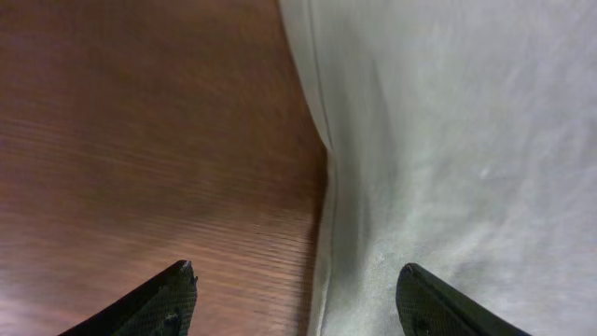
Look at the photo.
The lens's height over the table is 12.8 cm.
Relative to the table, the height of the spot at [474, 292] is 0.0 cm.
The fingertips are 3.5 cm off the table.
